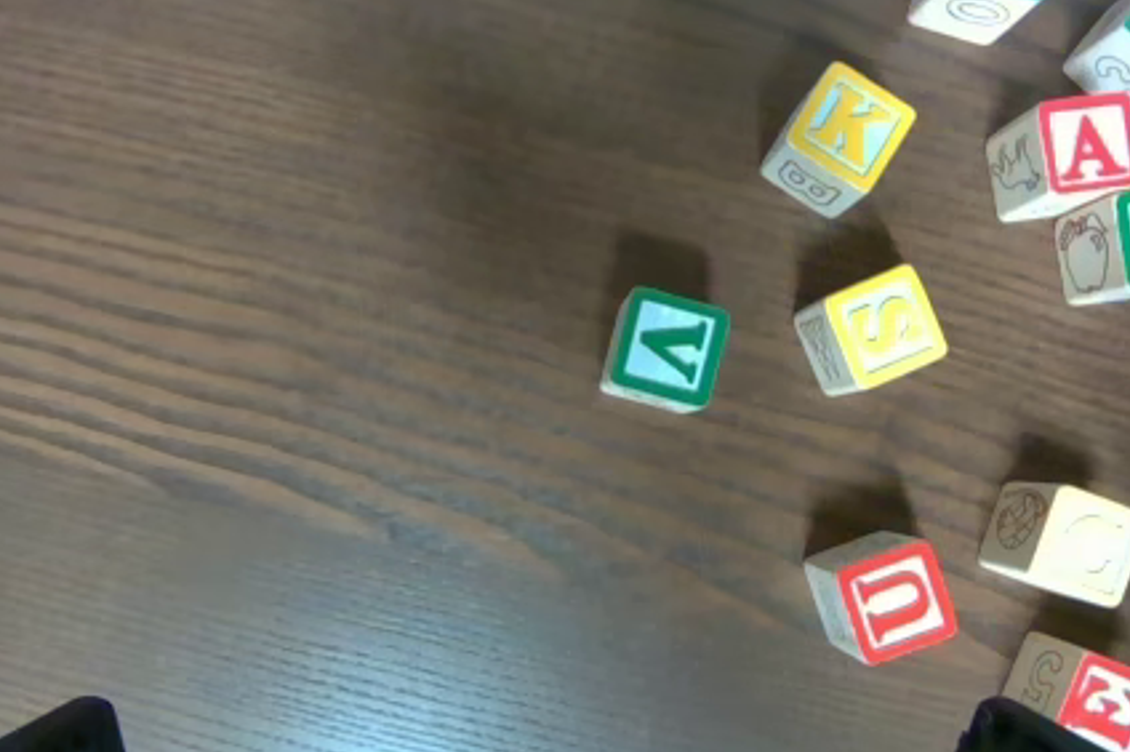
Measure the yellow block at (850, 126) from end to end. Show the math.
True span ≈ 3.1 cm
Edge pixels: (807, 99), (893, 153)
Apparent span = √((893 − 807)² + (153 − 99)²) = 102 px
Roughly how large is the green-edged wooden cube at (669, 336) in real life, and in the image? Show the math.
True span ≈ 3.2 cm
Edge pixels: (653, 403), (680, 297)
Apparent span = √((680 − 653)² + (403 − 297)²) = 109 px
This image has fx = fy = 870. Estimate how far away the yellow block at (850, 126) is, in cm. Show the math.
Depth = focal length × true span ÷ apparent span = 870 × 3.1 ÷ 102 = 26.4 cm
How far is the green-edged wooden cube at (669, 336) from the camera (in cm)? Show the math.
Depth = focal length × true span ÷ apparent span = 870 × 3.2 ÷ 109 = 25.5 cm
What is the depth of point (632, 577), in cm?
28.6
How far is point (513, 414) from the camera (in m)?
0.286
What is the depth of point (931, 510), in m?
0.288
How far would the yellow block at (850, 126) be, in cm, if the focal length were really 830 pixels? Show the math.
Depth = focal length × true span ÷ apparent span = 830 × 3.1 ÷ 102 = 25.2 cm
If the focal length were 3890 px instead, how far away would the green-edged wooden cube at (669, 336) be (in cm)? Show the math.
Depth = focal length × true span ÷ apparent span = 3890 × 3.2 ÷ 109 = 114.2 cm
